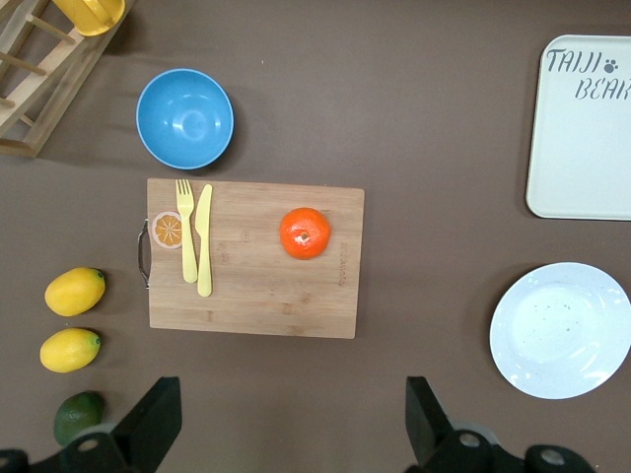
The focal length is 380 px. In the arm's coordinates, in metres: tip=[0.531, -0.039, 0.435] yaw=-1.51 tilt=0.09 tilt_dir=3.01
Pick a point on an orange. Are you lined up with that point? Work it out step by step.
Orange: pixel (305, 234)
Spot straight below the gripper: (316, 237)
Offset right in the picture ≈ -0.016 m
Offset up in the picture ≈ 0.006 m
Picture right, in the arm's axes = (cos(yaw), sin(yaw)) = (cos(-1.51), sin(-1.51)) = (0.061, -0.998)
Picture up, in the arm's axes = (-sin(yaw), cos(yaw)) = (0.998, 0.061)
Move = offset right × picture right + offset up × picture up = -0.016 × (0.061, -0.998) + 0.006 × (0.998, 0.061) = (0.005, 0.016) m
Goal = tip + move = (0.531, -0.039) + (0.005, 0.016) = (0.536, -0.023) m
Length of the move = √(0.005² + 0.016²) = 0.017 m
Lined up (within 0.02 m)? 0.017 < 0.02, so yes
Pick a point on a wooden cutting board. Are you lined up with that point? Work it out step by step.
Wooden cutting board: pixel (256, 287)
Spot straight below the gripper: (316, 237)
Offset right in the picture ≈ -0.096 m
Offset up in the picture ≈ -0.086 m
Picture right, in the arm's axes = (cos(yaw), sin(yaw)) = (cos(-1.51), sin(-1.51)) = (0.061, -0.998)
Picture up, in the arm's axes = (-sin(yaw), cos(yaw)) = (0.998, 0.061)
Move = offset right × picture right + offset up × picture up = -0.096 × (0.061, -0.998) + (-0.086) × (0.998, 0.061) = (-0.092, 0.091) m
Goal = tip + move = (0.531, -0.039) + (-0.092, 0.091) = (0.439, 0.052) m
Length of the move = √((-0.092)² + 0.091²) = 0.129 m
Lined up (within 0.02 m)? 0.129 ≥ 0.02, so no
